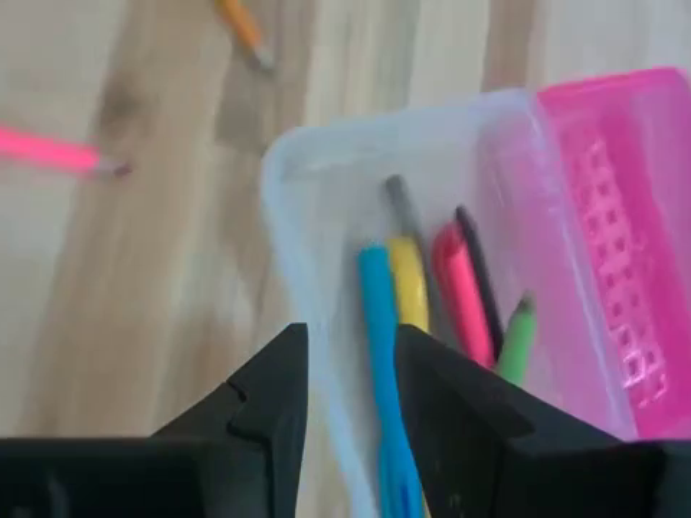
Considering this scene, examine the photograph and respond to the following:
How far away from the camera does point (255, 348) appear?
186 millimetres

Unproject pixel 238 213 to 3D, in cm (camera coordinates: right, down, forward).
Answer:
(-4.4, -1.8, 18.8)

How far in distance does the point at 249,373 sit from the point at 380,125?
0.555 feet

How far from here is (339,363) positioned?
19.9 cm

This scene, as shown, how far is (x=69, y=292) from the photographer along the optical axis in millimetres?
157

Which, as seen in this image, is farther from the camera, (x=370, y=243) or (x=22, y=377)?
(x=370, y=243)

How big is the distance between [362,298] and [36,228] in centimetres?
12.9

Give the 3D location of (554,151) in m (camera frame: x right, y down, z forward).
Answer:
(0.093, -0.048, 0.216)

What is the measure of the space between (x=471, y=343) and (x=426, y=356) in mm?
135

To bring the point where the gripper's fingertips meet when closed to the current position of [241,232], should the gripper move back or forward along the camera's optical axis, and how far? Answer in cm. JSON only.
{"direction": "forward", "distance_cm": 7.9}

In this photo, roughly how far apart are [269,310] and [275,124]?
7.9cm

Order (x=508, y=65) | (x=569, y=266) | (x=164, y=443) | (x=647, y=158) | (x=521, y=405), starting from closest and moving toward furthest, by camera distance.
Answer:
1. (x=164, y=443)
2. (x=521, y=405)
3. (x=569, y=266)
4. (x=508, y=65)
5. (x=647, y=158)

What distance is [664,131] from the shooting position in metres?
0.291

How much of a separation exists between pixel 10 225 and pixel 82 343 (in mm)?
47

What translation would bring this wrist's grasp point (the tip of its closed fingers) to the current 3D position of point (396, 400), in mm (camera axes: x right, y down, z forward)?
(19, 39, 87)

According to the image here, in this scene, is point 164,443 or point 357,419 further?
point 357,419

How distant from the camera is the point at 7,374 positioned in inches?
5.75

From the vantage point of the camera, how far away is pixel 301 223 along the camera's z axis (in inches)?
7.80

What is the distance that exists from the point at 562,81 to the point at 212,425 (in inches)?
11.63

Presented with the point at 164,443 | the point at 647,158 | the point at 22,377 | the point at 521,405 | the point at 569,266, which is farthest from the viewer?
the point at 647,158

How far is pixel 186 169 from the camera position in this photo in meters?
0.180

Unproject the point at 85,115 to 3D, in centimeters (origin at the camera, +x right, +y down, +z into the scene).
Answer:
(-9.6, -5.3, 16.5)

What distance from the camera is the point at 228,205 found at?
187mm

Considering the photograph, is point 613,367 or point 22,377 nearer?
point 22,377

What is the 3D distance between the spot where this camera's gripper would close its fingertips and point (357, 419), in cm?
10.3

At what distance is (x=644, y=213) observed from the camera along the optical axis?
0.299 meters

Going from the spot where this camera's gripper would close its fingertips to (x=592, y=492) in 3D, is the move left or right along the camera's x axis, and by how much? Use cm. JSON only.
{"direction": "right", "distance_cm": 2.1}
